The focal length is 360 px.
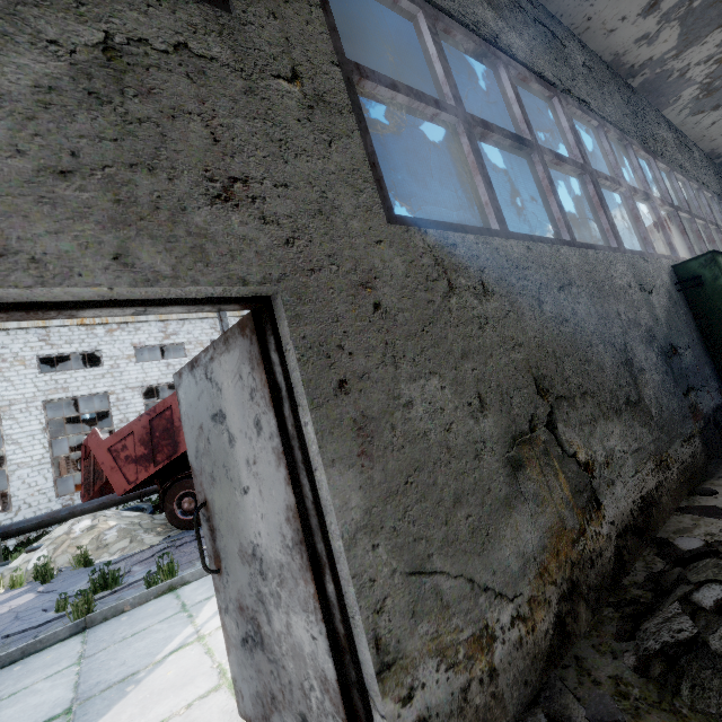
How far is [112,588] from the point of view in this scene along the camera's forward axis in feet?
19.3

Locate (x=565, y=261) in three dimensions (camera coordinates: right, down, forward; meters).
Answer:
(1.94, -0.95, 3.42)

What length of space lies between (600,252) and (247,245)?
4.03m

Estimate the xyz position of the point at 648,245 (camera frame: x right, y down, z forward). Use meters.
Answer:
(4.29, -1.73, 5.39)

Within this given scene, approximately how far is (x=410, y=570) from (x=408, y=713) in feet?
1.62

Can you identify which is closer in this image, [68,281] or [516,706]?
[68,281]

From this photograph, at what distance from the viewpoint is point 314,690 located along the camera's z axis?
1619mm

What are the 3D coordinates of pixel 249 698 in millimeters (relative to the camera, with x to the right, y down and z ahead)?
(-641, 1949, 2082)

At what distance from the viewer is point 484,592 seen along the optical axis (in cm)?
179

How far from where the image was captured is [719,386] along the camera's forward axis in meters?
5.13

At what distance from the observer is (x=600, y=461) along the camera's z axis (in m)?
2.75

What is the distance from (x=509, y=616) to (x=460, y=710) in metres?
0.48

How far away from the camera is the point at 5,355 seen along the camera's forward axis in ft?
61.9

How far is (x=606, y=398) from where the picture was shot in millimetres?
3094

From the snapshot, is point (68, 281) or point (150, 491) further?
point (150, 491)

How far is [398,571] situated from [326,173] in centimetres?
202

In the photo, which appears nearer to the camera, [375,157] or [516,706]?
[516,706]

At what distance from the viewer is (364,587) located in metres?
1.46

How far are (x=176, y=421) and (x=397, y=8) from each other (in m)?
9.30

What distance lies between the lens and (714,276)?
514 centimetres

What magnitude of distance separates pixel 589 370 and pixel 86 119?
3.57 meters

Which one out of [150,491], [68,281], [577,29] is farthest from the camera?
[150,491]

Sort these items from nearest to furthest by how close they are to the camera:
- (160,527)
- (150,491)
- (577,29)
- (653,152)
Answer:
(577,29)
(653,152)
(160,527)
(150,491)
